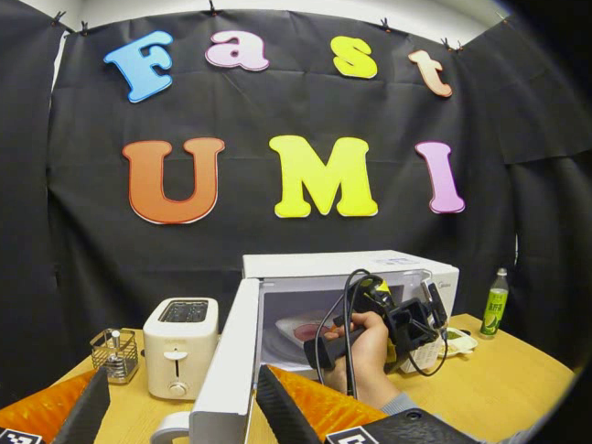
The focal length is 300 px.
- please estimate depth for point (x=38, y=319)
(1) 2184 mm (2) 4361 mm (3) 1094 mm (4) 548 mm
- (4) 548 mm
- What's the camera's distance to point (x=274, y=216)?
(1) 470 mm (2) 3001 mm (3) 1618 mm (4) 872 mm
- (4) 872 mm
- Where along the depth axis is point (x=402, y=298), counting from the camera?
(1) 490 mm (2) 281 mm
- (1) 490 mm
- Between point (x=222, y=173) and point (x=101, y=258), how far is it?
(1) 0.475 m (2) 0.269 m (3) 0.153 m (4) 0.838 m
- (1) 0.475 m
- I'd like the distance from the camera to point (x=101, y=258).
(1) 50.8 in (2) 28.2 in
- (2) 28.2 in
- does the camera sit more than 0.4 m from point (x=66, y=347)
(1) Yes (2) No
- (1) Yes
